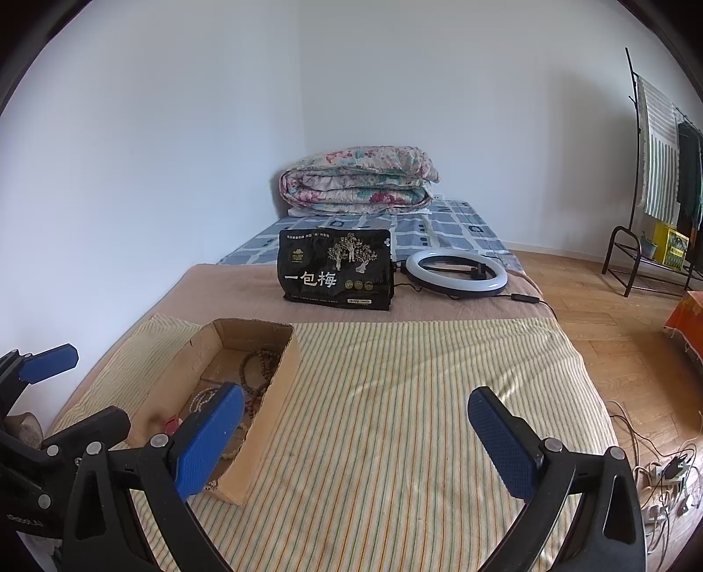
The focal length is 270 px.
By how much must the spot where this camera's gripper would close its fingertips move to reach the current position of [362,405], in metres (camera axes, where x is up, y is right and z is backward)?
(-0.095, 0.010, -0.210)

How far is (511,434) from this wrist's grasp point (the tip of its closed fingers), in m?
0.078

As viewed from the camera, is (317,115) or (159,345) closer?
(159,345)

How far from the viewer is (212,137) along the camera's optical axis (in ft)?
2.410

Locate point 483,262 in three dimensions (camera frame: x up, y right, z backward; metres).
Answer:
(0.112, 0.340, -0.645)

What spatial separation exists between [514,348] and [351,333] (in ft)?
0.934

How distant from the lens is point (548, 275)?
4.280 feet

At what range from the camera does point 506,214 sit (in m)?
1.517

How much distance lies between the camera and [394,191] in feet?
3.844

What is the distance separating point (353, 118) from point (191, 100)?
3.569 ft

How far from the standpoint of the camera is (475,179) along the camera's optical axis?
1.452 meters

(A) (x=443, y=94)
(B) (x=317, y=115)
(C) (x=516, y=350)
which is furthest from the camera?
(B) (x=317, y=115)

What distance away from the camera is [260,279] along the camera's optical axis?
677 mm

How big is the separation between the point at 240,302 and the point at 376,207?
2.812 feet

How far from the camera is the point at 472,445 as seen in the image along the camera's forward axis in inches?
10.62

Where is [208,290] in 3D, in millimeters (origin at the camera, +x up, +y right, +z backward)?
(39, -387, -649)

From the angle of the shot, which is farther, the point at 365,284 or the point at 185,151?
the point at 185,151

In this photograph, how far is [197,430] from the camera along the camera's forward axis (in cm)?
7.2

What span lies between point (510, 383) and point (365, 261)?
0.333 m

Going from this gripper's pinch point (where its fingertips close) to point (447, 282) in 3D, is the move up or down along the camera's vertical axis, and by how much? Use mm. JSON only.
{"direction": "up", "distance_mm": 83}

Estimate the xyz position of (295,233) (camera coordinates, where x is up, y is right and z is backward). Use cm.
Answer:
(14.8, -12.1, -53.6)

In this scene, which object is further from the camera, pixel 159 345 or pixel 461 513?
pixel 159 345

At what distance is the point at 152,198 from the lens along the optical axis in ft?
1.807

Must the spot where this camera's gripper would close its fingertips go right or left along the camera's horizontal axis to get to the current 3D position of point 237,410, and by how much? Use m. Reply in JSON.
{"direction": "left", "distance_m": 0.049}

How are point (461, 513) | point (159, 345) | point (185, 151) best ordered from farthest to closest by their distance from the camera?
point (185, 151)
point (159, 345)
point (461, 513)

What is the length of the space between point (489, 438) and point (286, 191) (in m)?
1.322

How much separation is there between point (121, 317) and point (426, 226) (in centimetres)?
109.2
